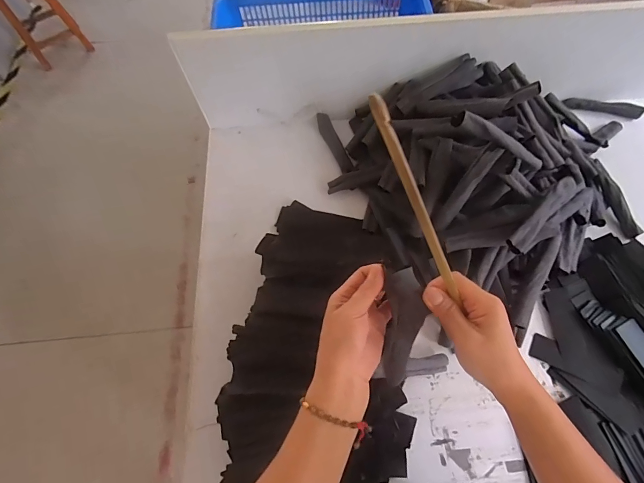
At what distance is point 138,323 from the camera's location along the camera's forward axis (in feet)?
6.17

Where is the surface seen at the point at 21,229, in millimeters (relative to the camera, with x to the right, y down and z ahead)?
(-1313, -52, 1702)

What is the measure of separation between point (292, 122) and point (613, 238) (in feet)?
2.52

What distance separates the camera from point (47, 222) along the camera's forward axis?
5.651 ft

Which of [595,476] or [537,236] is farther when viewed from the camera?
[537,236]

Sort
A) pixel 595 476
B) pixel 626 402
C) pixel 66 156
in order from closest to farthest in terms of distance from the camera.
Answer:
1. pixel 595 476
2. pixel 626 402
3. pixel 66 156

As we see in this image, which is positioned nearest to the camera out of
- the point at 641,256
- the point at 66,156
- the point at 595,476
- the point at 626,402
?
the point at 595,476

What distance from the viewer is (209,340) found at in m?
0.73

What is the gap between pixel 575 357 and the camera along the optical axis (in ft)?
2.12

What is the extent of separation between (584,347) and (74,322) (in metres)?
2.03

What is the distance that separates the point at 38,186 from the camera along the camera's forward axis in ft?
5.48

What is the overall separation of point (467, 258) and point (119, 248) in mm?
1694

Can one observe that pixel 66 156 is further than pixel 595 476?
Yes

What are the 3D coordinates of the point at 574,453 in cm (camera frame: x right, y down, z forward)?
(23.3, 19.4, 32.1)

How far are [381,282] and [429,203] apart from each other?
1.205 feet

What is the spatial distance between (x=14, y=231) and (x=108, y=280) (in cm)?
41.9

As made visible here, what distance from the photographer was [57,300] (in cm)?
179.2

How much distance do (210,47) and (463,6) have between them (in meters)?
0.71

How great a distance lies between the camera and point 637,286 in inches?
25.88

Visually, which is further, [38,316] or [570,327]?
[38,316]

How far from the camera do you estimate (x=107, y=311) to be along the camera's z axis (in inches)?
72.30

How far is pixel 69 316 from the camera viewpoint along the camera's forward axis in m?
1.82

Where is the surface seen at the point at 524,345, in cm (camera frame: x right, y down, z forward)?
(38.8, 19.8, 67.4)
